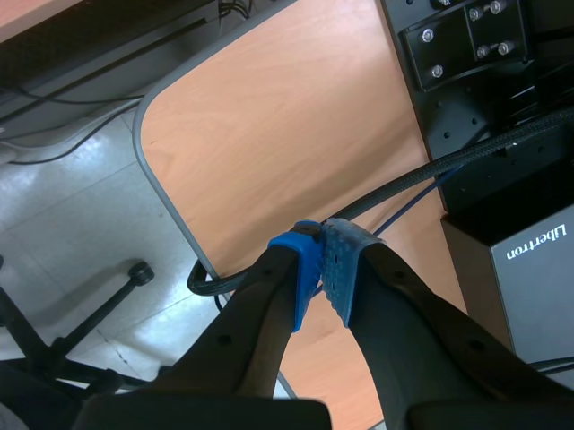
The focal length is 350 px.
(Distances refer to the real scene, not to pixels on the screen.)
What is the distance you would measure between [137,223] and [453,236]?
3.090ft

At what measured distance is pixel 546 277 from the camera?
322 millimetres

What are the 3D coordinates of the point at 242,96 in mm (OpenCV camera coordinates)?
(-40, -106, 296)

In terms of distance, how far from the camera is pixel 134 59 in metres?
0.495

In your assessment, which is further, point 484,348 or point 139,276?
point 139,276

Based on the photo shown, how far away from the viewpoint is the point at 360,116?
31.9 cm

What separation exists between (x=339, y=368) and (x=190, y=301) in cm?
87.0

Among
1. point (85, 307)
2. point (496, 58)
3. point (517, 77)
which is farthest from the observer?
point (85, 307)

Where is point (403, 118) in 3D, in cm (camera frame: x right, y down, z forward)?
(10.5, -9.6, 32.7)

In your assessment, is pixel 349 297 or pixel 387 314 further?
pixel 349 297

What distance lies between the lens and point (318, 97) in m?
0.307

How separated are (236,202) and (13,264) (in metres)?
1.056

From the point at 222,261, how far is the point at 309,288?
0.777ft

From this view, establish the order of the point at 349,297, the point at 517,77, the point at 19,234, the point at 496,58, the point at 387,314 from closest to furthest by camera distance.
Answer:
the point at 387,314
the point at 349,297
the point at 496,58
the point at 517,77
the point at 19,234

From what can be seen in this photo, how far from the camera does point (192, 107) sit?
29.3cm

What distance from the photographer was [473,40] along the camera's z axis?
0.293 m

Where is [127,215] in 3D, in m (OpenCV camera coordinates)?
(-0.483, -0.019, 1.048)

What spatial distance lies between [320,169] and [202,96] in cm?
12.1

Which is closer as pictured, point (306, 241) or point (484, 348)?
point (484, 348)

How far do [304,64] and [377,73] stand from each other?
0.066 m

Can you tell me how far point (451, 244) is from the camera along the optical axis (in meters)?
0.370

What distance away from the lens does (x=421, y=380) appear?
74mm

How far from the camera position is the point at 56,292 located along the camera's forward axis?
3.570ft
